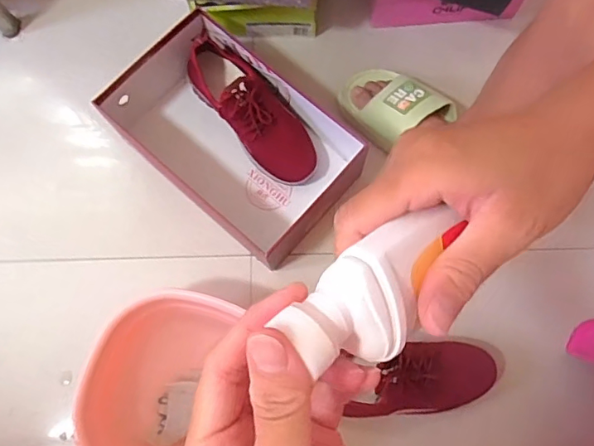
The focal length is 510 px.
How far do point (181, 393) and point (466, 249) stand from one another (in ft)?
1.828

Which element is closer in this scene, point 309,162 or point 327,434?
point 327,434

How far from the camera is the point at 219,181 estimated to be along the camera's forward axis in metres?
0.772

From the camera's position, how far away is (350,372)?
19.6 centimetres

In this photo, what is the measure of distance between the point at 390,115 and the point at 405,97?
0.033m

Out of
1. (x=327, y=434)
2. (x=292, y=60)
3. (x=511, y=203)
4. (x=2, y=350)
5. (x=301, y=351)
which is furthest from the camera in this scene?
(x=292, y=60)

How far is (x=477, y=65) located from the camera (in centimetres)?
84.9

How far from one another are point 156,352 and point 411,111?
1.580 ft

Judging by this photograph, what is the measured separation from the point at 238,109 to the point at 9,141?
15.07 inches

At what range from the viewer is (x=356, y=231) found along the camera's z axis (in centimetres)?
20.9

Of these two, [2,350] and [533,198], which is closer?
[533,198]

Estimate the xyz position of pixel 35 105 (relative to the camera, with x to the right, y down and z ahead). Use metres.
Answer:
(-0.427, -0.192, 0.849)

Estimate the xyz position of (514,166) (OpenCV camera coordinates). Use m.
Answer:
(0.086, -0.022, 0.197)

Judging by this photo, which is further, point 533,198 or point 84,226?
point 84,226

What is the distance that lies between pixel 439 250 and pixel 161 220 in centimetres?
62.3

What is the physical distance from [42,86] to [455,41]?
0.695 meters

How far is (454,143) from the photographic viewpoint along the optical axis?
7.88 inches

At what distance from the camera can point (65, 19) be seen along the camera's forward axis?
0.883 m

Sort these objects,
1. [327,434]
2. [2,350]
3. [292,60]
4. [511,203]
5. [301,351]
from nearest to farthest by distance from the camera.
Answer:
1. [301,351]
2. [511,203]
3. [327,434]
4. [2,350]
5. [292,60]

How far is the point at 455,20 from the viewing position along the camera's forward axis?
0.829 meters

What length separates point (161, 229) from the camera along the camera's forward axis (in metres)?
0.770

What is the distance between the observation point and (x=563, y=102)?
217 millimetres

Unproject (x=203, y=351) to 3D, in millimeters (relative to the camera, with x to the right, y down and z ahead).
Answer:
(-128, 177, 709)
